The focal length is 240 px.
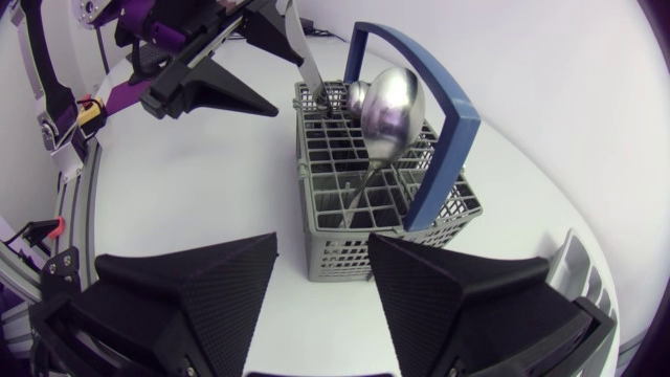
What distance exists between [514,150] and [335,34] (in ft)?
2.736

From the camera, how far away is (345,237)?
0.158 meters

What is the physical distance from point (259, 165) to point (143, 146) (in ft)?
0.823

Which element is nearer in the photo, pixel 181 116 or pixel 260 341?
pixel 260 341

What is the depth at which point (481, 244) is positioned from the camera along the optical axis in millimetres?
283

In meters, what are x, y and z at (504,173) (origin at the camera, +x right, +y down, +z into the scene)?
(0.379, -0.007, 0.401)

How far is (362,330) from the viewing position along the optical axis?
0.205 metres

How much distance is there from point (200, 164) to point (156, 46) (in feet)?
0.702

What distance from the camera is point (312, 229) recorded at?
155 mm

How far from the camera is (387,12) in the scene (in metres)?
0.656

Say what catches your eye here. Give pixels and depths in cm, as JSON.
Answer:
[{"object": "large spoon", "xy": [389, 105], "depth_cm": 13.9}]

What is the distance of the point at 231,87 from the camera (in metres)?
0.159

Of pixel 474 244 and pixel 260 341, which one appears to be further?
pixel 474 244

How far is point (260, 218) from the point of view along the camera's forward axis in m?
0.287

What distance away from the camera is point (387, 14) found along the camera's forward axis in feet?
2.164

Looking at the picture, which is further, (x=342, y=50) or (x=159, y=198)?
(x=342, y=50)

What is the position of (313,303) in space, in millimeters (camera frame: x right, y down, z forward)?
(-12, 131, 222)

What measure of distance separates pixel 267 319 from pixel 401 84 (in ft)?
0.783
